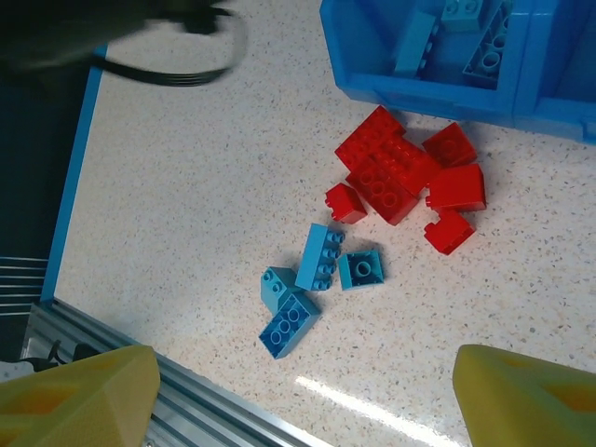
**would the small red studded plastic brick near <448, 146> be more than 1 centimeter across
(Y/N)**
Y

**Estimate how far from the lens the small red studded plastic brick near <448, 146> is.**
approx. 30.4 centimeters

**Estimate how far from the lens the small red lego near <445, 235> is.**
approx. 28.8 centimeters

